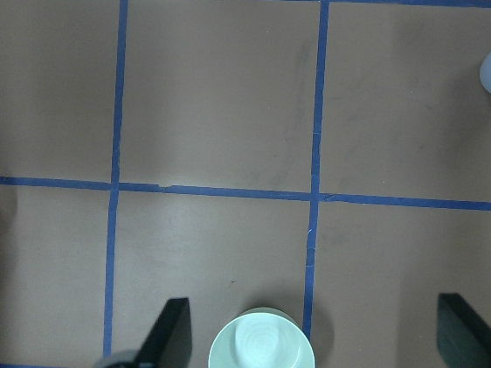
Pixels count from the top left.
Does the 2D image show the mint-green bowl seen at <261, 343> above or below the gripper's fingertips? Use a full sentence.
In the 2D image, the mint-green bowl seen at <261, 343> is below the gripper's fingertips.
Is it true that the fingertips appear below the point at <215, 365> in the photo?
No.
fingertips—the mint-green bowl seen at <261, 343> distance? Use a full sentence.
The separation between the fingertips and the mint-green bowl seen at <261, 343> measures 0.360 meters.
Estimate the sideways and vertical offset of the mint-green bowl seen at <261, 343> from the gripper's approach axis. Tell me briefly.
Move 0.038 meters to the left and 0.193 meters down.
